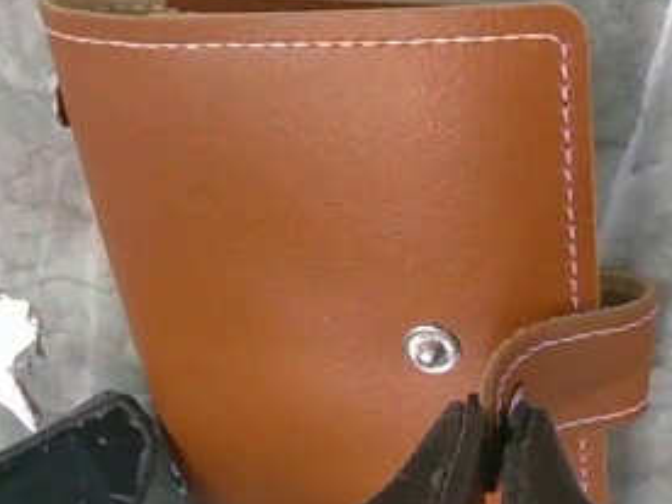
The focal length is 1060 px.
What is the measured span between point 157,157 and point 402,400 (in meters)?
0.051

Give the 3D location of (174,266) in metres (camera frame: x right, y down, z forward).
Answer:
(-0.024, 0.002, 0.168)

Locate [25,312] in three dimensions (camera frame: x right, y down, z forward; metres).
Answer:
(-0.055, 0.011, 0.206)

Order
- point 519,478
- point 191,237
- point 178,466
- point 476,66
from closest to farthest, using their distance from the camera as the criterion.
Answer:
point 519,478 → point 476,66 → point 191,237 → point 178,466

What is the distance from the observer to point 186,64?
0.147 metres

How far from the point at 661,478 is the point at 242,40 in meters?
0.103

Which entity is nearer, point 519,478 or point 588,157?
point 519,478

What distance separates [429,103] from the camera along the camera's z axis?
0.452 ft

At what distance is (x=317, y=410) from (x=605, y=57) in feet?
0.236

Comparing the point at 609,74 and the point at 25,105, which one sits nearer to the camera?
the point at 609,74

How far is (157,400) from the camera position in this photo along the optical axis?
18.8 centimetres

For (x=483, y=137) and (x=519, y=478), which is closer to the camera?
(x=519, y=478)

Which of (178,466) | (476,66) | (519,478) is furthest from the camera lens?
(178,466)

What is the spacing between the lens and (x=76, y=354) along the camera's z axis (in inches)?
8.16

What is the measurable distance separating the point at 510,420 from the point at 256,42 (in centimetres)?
5.9

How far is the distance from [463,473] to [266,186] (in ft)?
0.188

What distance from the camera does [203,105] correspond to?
0.149 m

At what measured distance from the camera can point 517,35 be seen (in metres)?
0.130

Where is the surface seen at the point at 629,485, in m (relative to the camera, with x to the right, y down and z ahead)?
(0.052, 0.042, 0.182)

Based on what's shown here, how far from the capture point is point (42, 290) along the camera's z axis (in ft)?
0.661

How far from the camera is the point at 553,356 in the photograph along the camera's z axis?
0.148 metres

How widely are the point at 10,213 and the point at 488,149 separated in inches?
3.68

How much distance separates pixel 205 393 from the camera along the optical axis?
18.1 centimetres
